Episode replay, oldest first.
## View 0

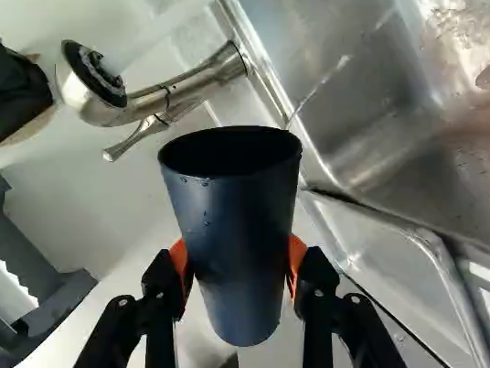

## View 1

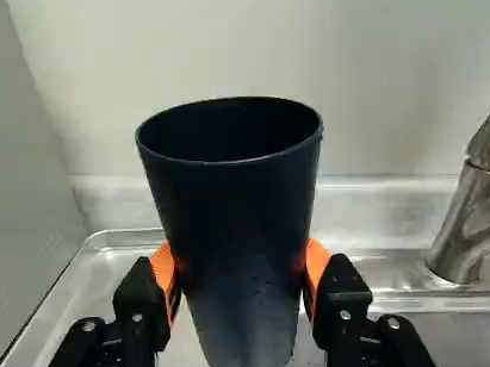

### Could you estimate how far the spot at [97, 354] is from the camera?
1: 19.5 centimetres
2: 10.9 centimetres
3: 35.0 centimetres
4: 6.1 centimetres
2

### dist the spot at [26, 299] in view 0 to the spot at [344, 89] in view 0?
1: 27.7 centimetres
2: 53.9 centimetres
2

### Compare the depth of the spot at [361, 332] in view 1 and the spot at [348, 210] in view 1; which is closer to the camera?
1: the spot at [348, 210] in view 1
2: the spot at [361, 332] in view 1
2

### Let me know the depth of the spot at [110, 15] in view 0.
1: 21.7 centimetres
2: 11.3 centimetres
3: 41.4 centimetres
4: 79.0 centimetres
3

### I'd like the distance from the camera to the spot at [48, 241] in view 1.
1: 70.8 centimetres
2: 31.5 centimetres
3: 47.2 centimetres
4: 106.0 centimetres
2

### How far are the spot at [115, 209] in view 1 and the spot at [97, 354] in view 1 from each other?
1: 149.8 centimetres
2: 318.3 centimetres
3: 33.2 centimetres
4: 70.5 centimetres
3

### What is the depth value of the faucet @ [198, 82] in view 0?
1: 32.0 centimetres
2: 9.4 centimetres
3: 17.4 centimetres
1

